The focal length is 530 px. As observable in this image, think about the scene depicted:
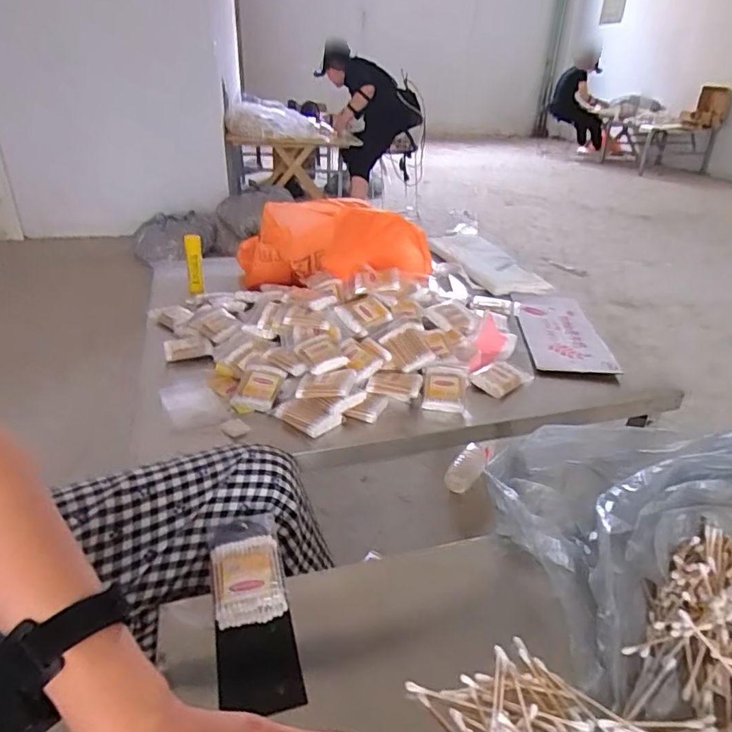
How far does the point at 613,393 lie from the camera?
2.653 feet

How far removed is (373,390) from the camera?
2.431 feet

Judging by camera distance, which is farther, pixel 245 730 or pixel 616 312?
pixel 616 312

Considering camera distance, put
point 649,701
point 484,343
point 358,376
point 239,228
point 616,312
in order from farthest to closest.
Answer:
point 239,228, point 616,312, point 484,343, point 358,376, point 649,701

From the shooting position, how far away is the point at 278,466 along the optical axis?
22.84 inches

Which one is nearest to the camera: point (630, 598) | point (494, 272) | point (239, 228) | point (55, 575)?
point (55, 575)

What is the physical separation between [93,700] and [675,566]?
439 mm

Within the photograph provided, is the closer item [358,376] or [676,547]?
[676,547]

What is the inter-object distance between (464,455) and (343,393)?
2.245 ft

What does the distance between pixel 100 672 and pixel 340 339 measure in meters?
0.539

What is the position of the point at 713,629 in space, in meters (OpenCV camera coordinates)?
(0.269, 0.204, 0.413)

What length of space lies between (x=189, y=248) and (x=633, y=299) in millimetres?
2131

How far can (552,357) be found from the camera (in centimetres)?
89.9

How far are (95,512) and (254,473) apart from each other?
0.490ft

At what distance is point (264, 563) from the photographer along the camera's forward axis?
0.474 meters

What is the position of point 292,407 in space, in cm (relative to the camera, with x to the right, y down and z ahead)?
(-9.7, 5.4, 70.3)

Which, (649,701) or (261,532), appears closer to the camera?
(649,701)

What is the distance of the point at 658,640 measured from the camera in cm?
41.3

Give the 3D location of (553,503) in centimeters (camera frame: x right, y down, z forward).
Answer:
(18.4, 13.5, 52.5)

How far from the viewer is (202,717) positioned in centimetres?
33.3

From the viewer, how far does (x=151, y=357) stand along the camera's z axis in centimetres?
94.4

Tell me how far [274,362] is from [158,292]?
2.191 ft

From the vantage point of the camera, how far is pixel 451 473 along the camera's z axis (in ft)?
4.247
